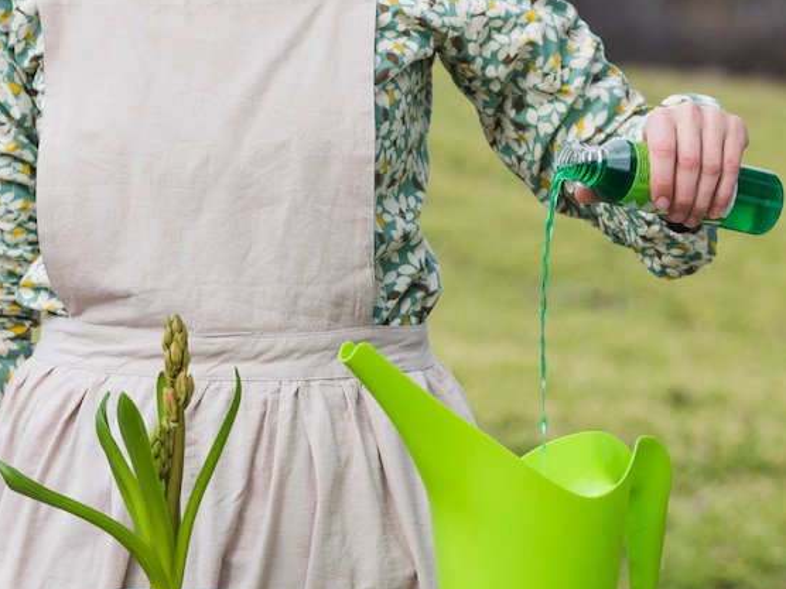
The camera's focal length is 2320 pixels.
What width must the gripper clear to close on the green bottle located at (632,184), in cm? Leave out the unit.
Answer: 5
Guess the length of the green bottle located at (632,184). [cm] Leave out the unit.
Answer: 18
